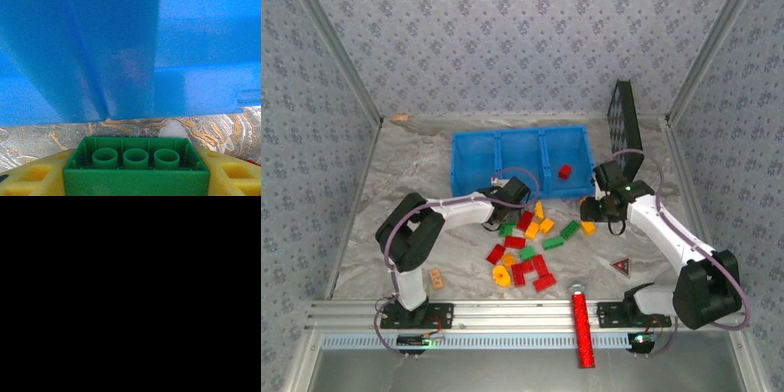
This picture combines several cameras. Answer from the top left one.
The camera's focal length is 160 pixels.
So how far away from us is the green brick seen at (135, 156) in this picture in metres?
0.085 metres.
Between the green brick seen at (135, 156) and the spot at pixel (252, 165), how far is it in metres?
0.053 metres.
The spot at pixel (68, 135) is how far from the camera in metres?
0.103 metres.
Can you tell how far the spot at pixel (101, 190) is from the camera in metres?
0.070 metres.
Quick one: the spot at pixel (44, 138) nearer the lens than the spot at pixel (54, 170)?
Nope.
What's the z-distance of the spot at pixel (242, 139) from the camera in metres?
0.102 metres.
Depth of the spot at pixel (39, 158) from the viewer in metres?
0.103 metres.
